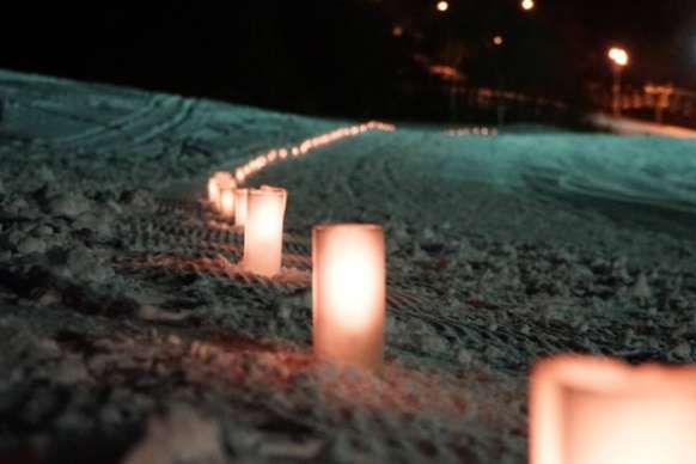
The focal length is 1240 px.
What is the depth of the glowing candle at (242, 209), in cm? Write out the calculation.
Edges: (241, 187), (241, 227)
Physical size ≈ 35.2 cm
Apparent size = 227 − 187 = 40 px
Depth = focal length × physical size ÷ apparent size = 1240 × 35.2 ÷ 40 = 1091.2 cm
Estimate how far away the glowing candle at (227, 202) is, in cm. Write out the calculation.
Edges: (226, 187), (226, 218)
Physical size ≈ 30.4 cm
Apparent size = 218 − 187 = 31 px
Depth = focal length × physical size ÷ apparent size = 1240 × 30.4 ÷ 31 = 1216.0 cm
